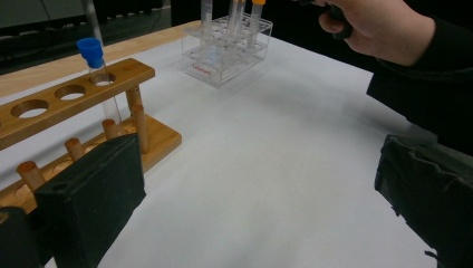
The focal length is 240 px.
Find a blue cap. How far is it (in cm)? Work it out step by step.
Pixel: (89, 46)
Opposite edges: (82, 57), (100, 48)
Size in the image = √((100 - 82)² + (57 - 48)²) = 20 px
True size ≈ 1.5 cm
Distance from the camera = focal length × true size / size in the image = 240 × 1.5 / 20 = 18.0 cm
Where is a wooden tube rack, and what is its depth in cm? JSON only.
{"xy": [131, 73], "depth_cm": 23.1}
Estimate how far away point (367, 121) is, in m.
0.37
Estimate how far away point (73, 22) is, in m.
1.89
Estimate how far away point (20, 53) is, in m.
1.53
